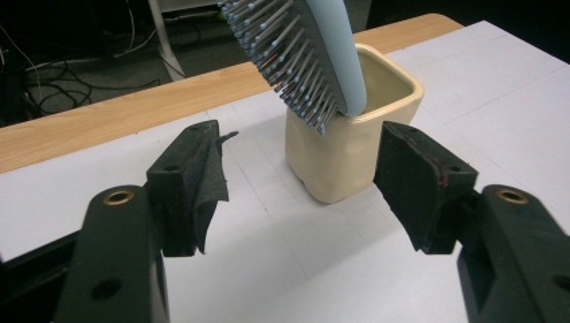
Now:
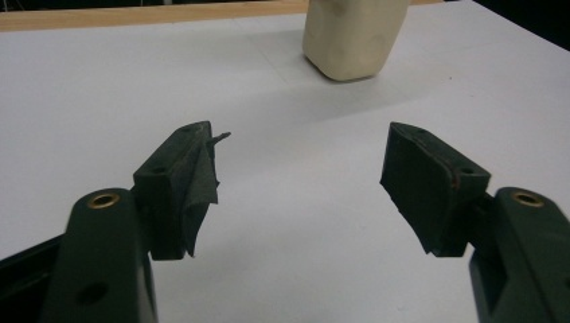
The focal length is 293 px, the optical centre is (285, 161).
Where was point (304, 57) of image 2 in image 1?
[288, 164]
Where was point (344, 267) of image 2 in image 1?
out of view
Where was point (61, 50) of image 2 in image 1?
[5, 206]
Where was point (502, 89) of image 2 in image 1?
[533, 171]
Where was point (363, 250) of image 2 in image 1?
out of view
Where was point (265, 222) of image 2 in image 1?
out of view
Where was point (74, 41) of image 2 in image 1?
[23, 186]
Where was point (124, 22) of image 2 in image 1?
[86, 129]
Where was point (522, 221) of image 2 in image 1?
on the gripper
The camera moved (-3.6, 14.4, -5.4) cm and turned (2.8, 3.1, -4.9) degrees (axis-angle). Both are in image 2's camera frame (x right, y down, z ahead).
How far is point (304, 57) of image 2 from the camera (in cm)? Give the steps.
Same point in image 1: (288, 164)
Lens distortion: small
Without the rotation = (288, 164) rotated by (-2.8, -3.1, 4.9) degrees = (271, 178)
Parallax in y = 178 − 57 = 121 px
Pixels from centre = 178 − 161 = 17 px
Depth = (focal length × move down − pixels from centre × move ahead) / parallax = (293 × 14.4 − 17 × (-5.4)) / 121 = (4219.2 − (-91.8)) / 121 = 4311 / 121 = 35.6 cm
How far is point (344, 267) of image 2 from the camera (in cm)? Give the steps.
Same point in image 1: out of view, so can't triangulate
Estimated depth ≈ 18.6 cm
